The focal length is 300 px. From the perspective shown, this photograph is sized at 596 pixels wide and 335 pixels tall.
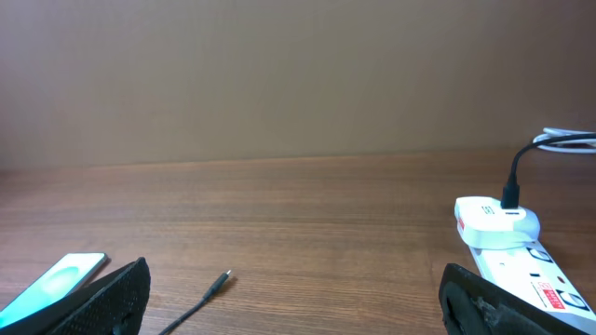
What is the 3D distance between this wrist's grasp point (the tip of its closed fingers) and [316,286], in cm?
24.8

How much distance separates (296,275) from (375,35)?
416mm

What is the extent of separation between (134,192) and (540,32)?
76.5 centimetres

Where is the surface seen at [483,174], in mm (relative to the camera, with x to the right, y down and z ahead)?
(307, 13, 488)

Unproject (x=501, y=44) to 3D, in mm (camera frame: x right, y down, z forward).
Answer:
(340, -202, 493)

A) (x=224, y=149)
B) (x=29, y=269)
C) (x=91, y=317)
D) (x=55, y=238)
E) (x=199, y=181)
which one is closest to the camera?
(x=91, y=317)

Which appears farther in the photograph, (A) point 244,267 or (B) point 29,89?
(B) point 29,89

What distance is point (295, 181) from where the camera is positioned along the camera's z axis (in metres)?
0.55

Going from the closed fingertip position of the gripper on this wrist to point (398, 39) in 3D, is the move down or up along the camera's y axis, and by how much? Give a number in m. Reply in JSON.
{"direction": "up", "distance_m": 0.253}

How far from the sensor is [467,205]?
362 mm

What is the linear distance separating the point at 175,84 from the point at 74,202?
1.004ft

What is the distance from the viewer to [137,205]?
21.26 inches

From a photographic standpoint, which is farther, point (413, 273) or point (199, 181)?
point (199, 181)

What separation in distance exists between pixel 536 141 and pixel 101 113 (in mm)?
894

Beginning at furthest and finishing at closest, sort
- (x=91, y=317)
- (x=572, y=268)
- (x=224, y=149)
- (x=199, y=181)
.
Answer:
(x=224, y=149) > (x=199, y=181) > (x=572, y=268) > (x=91, y=317)

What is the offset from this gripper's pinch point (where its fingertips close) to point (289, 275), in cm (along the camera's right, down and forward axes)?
(-0.7, 8.9, 24.7)

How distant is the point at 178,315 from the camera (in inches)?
12.21

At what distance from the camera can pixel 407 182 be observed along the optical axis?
494 millimetres

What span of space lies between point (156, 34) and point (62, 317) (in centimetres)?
63.6

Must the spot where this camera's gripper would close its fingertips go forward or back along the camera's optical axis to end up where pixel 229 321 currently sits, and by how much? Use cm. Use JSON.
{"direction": "forward", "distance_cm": 20.2}

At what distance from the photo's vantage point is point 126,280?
82mm

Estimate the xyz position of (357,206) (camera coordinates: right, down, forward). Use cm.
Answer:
(9.3, 5.9, 45.2)

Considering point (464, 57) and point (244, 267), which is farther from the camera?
point (464, 57)

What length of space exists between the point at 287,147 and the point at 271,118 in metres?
0.07

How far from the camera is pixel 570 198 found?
0.40 meters

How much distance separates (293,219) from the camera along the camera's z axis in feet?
1.45

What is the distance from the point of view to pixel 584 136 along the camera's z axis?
1.678ft
